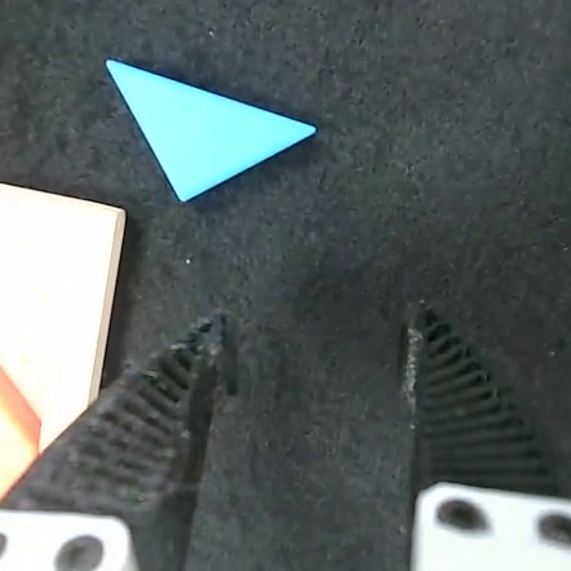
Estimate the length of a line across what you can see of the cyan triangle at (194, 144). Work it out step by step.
Physical size ≈ 2.5 cm
Edge pixels: (177, 198), (212, 91)
Apparent size = √((212 − 177)² + (198 − 91)²) = 113 px
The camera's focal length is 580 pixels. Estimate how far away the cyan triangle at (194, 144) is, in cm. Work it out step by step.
Depth = focal length × physical size ÷ apparent size = 580 × 2.5 ÷ 113 = 12.8 cm
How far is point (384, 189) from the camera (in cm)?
14.1
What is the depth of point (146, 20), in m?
0.135
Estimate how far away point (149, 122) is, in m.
0.129
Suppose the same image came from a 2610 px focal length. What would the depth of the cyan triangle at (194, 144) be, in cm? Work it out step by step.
Depth = focal length × physical size ÷ apparent size = 2610 × 2.5 ÷ 113 = 57.7 cm
